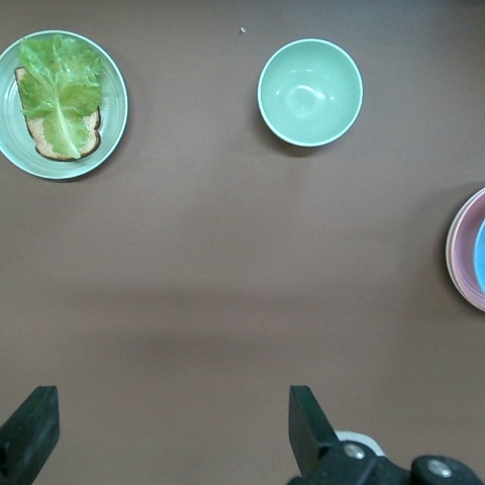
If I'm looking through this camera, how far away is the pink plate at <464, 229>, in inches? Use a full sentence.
The pink plate at <464, 229> has a depth from the camera of 21.1 in.

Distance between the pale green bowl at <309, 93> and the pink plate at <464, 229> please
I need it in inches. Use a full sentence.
Taking depth into account, the pale green bowl at <309, 93> and the pink plate at <464, 229> are 11.2 in apart.

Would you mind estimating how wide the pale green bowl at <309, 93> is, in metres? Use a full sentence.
The real-world width of the pale green bowl at <309, 93> is close to 0.136 m.

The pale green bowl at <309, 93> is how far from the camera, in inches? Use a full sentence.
Looking through the camera, the pale green bowl at <309, 93> is about 21.1 in away.

